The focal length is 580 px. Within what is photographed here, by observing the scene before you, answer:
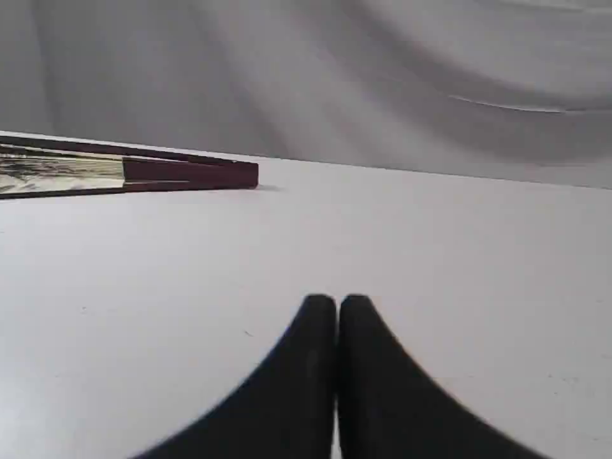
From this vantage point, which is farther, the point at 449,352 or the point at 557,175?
the point at 557,175

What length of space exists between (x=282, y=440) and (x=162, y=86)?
147.0cm

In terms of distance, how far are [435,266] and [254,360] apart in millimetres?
191

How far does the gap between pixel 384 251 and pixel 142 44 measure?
1089mm

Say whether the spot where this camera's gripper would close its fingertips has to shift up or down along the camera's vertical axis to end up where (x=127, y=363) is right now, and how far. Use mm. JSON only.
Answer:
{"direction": "down", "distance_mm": 65}

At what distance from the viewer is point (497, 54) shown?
137.1 cm

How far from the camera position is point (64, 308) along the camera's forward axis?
0.44 metres

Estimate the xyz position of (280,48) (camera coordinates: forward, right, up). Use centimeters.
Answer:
(138.8, -6.3, 44.2)

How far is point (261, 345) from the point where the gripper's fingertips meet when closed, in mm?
297

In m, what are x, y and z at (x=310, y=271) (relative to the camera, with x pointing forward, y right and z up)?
(0.485, 0.004, -0.035)

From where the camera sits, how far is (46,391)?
1.212ft

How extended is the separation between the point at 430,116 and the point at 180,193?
39.70 inches

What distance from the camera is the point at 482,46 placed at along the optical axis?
1362 mm

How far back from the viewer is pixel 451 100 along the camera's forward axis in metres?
1.43

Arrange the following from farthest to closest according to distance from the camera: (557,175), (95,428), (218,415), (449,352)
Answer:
(557,175) → (449,352) → (95,428) → (218,415)

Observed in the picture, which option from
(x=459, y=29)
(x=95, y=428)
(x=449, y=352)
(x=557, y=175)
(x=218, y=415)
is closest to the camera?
(x=218, y=415)

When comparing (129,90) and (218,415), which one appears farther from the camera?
(129,90)

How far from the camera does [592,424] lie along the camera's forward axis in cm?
36.7

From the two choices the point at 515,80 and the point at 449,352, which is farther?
the point at 515,80

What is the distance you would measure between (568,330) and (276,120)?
3.692ft

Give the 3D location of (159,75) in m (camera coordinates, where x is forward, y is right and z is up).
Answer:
(1.425, -0.363, 0.381)

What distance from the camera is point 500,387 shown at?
1.281 ft

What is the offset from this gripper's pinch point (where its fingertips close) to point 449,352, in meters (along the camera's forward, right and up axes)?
(0.294, 0.097, -0.066)

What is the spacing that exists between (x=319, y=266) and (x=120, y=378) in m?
0.18

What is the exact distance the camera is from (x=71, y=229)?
0.52m

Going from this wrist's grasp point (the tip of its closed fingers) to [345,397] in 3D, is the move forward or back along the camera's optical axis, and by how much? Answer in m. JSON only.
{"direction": "back", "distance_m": 0.027}

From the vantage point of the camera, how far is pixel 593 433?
36.0cm
